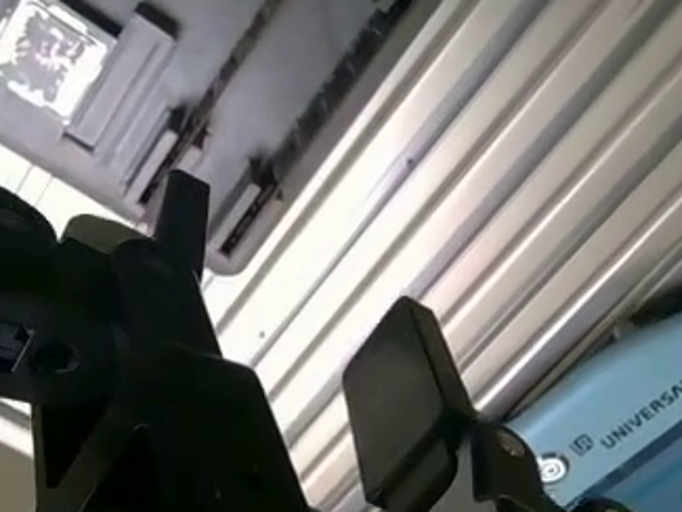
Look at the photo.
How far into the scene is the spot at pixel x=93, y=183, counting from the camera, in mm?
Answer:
321 millimetres
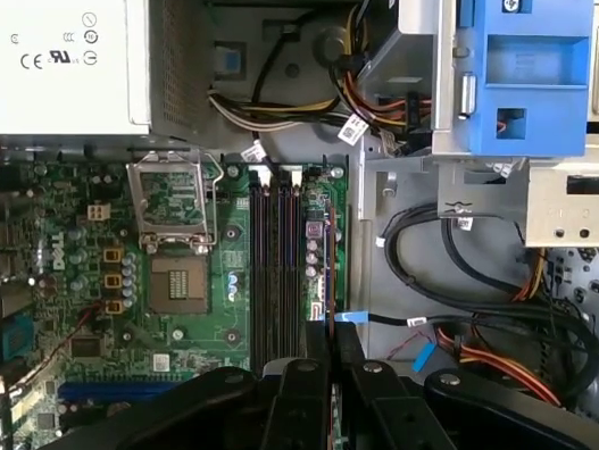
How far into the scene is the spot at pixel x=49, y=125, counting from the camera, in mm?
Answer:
165 millimetres
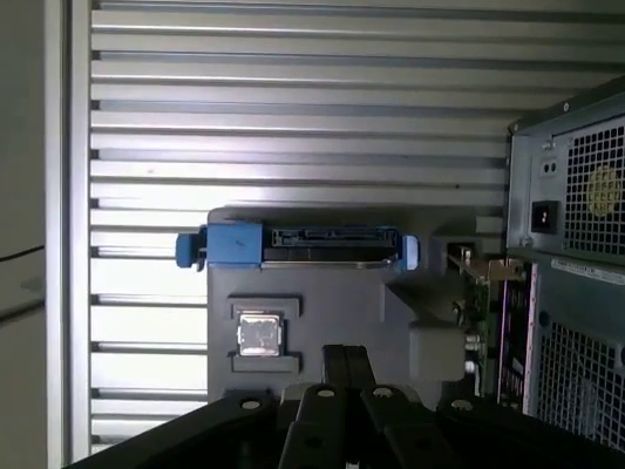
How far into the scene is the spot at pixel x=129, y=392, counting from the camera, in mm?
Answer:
385 millimetres
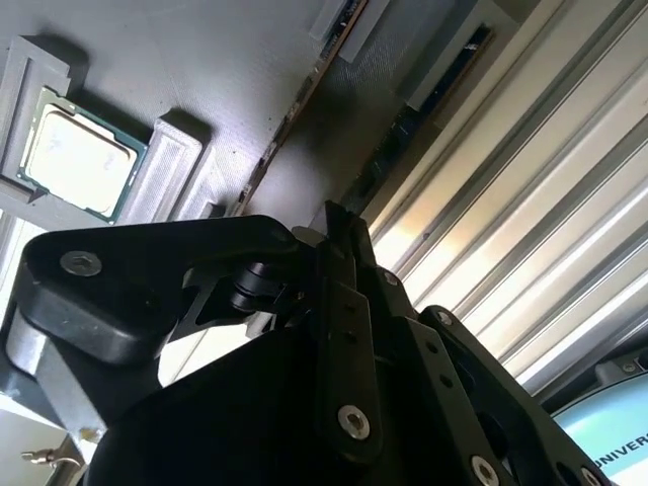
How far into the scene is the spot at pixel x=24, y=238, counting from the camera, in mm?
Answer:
178 millimetres
